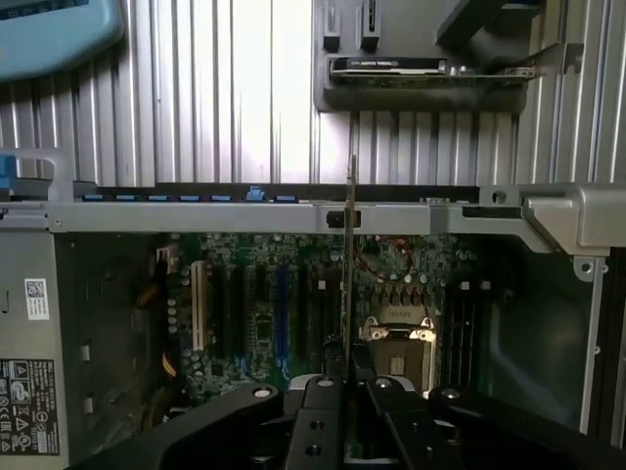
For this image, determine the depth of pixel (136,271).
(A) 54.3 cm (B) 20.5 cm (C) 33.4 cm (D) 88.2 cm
C
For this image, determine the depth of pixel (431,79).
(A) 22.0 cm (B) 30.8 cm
B
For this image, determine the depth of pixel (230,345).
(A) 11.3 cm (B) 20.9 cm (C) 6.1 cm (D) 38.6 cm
D
